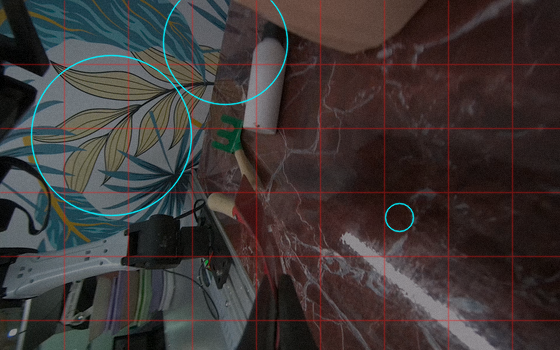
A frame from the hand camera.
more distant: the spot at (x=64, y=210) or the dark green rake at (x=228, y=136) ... spot at (x=64, y=210)
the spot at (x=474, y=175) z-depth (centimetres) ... 12
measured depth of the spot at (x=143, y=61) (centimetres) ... 52
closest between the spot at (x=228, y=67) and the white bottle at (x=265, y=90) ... white bottle at (x=265, y=90)
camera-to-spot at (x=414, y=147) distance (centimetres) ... 15
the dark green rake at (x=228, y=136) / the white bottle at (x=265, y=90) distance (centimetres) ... 15
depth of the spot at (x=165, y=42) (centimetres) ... 53
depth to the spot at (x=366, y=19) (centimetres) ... 14
